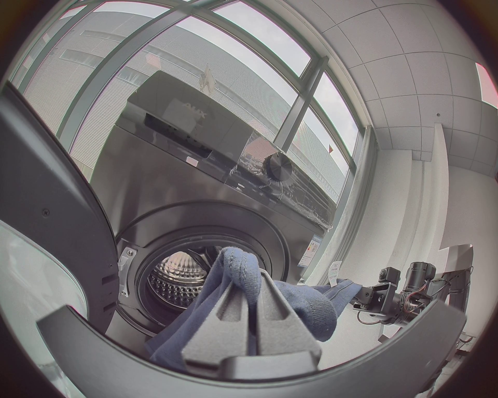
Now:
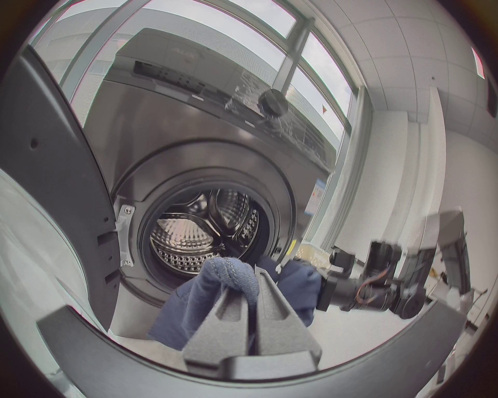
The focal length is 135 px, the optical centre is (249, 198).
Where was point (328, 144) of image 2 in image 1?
[328, 200]
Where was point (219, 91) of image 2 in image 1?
[226, 156]
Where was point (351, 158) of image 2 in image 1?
[353, 199]
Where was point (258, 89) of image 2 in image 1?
[264, 153]
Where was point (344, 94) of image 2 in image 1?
[352, 131]
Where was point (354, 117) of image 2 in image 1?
[359, 156]
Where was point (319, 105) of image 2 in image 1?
[327, 144]
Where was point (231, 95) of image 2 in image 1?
[236, 161]
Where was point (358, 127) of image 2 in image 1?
[362, 166]
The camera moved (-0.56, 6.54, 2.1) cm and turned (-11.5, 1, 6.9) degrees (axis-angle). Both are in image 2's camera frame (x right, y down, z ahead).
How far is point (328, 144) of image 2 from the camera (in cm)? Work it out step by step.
Same point in image 1: (328, 200)
Lens distortion: too large to triangulate
Depth ~ 35.4 cm
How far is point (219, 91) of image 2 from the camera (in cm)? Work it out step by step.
Same point in image 1: (226, 156)
Lens distortion: too large to triangulate
Depth ~ 17.5 cm
